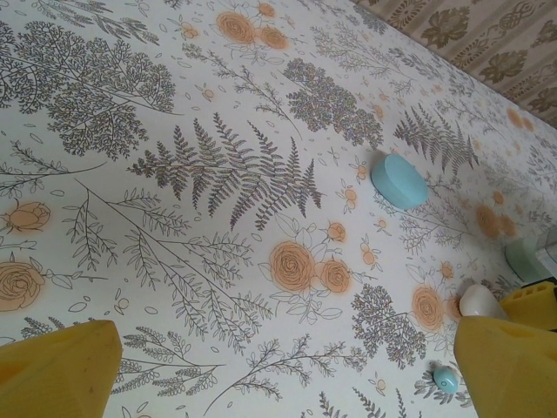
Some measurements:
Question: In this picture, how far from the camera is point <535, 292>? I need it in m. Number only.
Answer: 0.327

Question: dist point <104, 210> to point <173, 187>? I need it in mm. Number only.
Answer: 48

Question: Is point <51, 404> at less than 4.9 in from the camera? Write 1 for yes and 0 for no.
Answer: 1

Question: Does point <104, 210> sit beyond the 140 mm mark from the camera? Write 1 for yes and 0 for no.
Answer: 1

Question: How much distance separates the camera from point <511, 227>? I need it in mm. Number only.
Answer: 439

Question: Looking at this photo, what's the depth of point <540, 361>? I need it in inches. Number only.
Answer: 2.7

